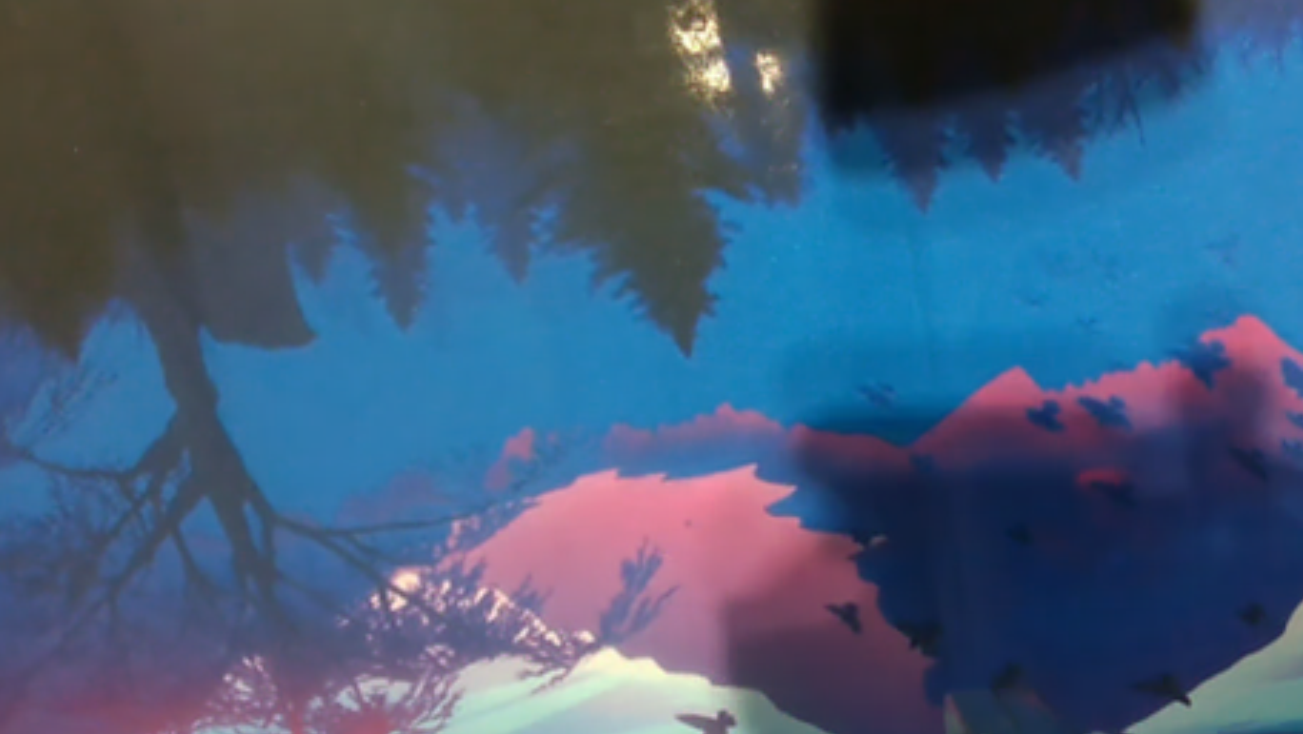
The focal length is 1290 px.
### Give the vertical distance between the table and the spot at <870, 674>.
It's 0.0 in up.

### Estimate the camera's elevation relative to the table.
It's 16.3 in up.

